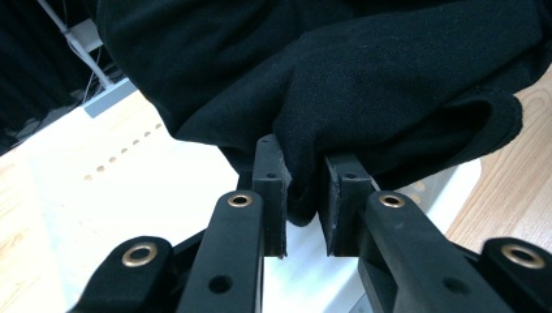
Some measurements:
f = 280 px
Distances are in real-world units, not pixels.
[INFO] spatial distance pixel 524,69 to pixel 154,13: 142 mm
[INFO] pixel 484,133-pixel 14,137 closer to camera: Pixel 484,133
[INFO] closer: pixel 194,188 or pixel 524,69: Pixel 524,69
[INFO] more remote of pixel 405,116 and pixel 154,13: Pixel 154,13
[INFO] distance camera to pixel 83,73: 1748 mm
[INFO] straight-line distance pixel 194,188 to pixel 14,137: 2007 mm
